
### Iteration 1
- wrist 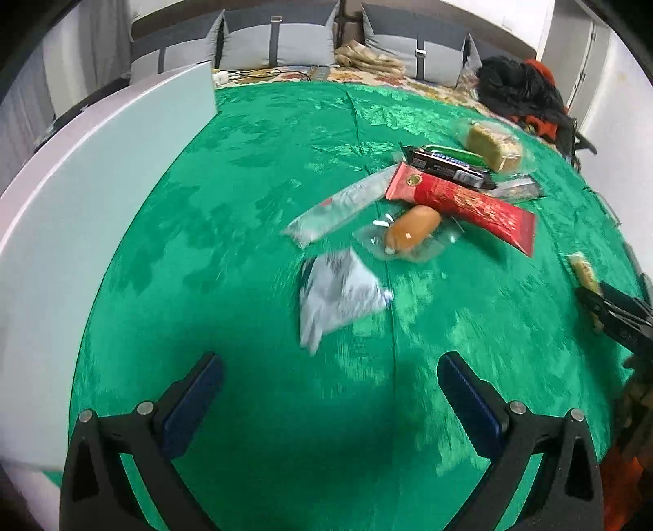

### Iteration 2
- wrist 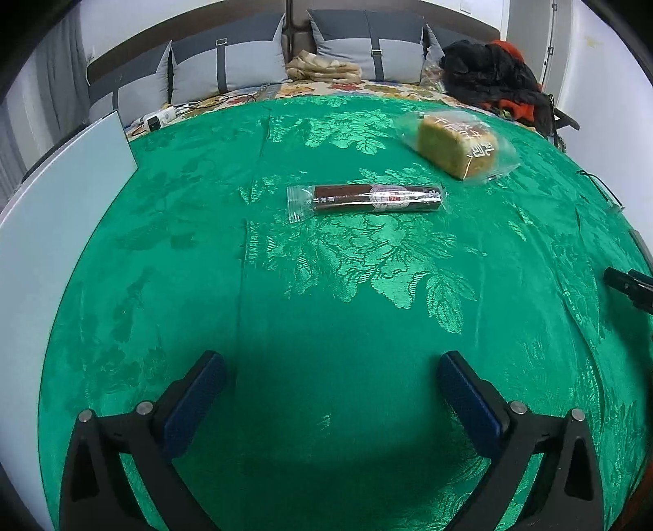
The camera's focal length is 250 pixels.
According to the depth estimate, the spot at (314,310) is 0.13 meters from the camera.
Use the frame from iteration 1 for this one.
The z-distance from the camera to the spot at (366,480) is 0.10 meters.
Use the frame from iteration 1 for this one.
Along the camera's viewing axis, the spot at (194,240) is 0.17 meters out.
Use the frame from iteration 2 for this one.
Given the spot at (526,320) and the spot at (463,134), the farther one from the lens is the spot at (463,134).
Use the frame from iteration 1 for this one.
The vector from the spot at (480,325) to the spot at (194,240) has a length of 0.22 meters.
